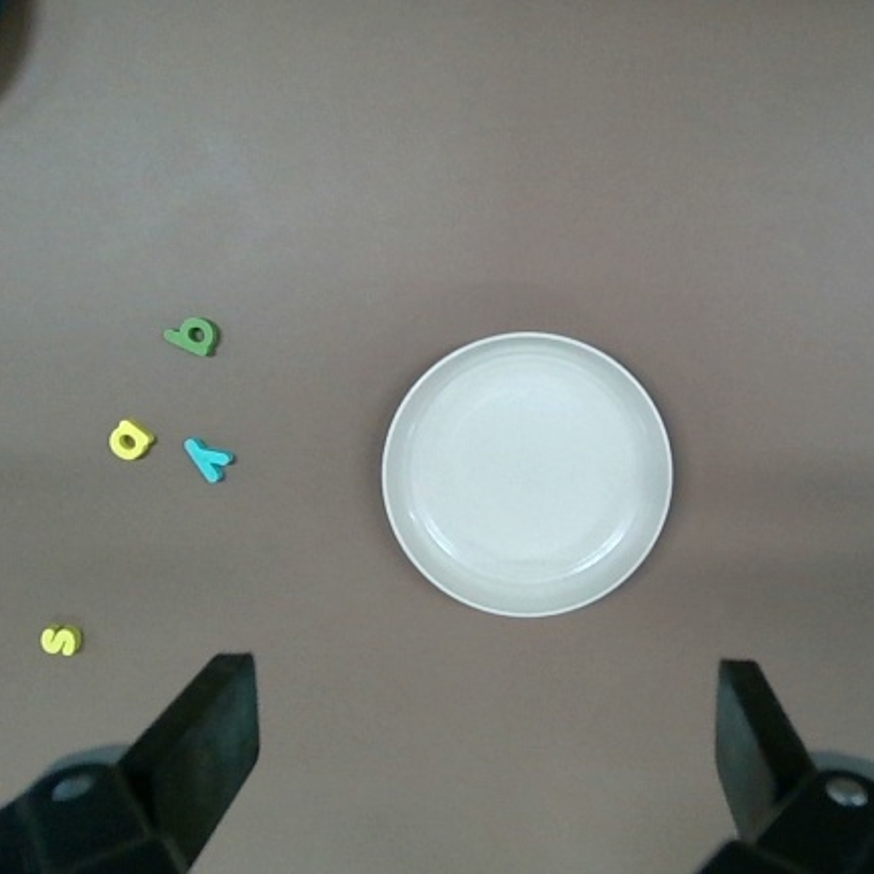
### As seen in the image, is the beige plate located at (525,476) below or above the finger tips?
above

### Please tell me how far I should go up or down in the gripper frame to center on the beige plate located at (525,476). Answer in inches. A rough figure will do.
down by 2 in

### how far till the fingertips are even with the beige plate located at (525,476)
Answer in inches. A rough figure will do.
15 in

